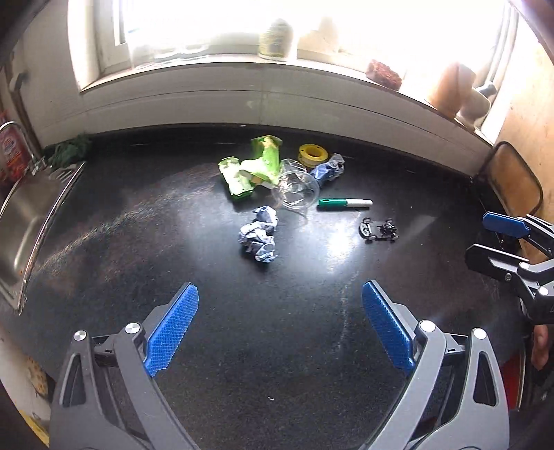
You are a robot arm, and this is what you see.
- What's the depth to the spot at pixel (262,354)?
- I'd estimate 20.5 cm.
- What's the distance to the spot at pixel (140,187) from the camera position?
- Approximately 32.5 cm.
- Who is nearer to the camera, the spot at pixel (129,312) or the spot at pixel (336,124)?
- The spot at pixel (129,312).
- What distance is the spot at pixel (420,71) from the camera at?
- The spot at pixel (420,71) sits about 32.1 cm away.
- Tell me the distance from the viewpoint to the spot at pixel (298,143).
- The depth is 41.5 cm.
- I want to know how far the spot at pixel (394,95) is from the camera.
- The depth is 31.5 cm.
